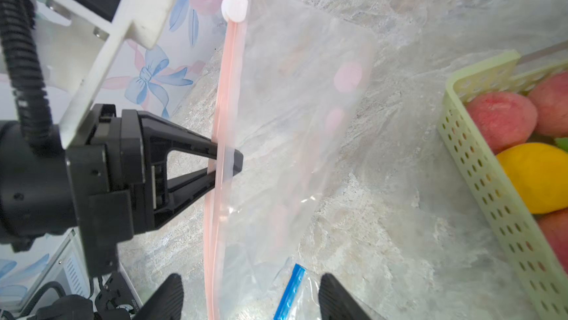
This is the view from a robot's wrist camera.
Q1. Please report the distance between the fingertips and the blue zipper at x=289, y=294.
1: 1.0 inches
2: 4.6 inches
3: 2.1 inches
4: 9.8 inches
A1. 4

